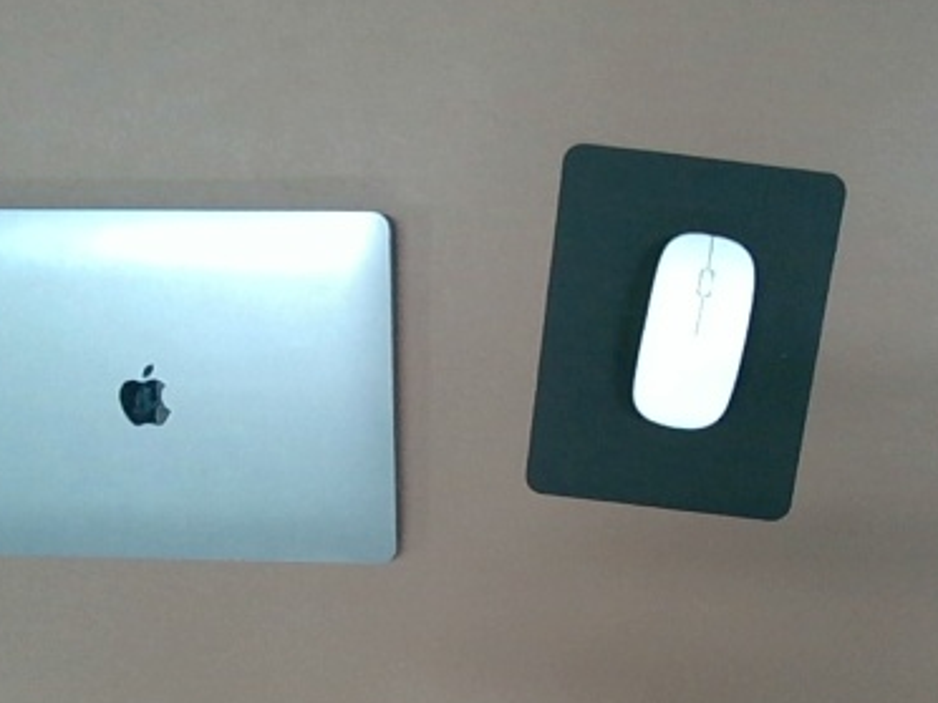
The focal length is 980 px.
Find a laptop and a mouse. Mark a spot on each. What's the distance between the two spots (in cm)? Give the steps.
Laptop: at (160, 386), depth ≈ 58.8 cm
Mouse: at (704, 288), depth ≈ 55.5 cm
Difference across the image ≈ 32.7 cm
Depth difference = 58.8 − 55.5 = 3.3 cm
Total distance = √(difference across the image² + depth difference²) = √(32.7² + 3.3²) = 32.9 cm
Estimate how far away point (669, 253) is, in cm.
55.6
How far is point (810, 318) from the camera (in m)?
0.580
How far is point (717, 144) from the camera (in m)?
0.561
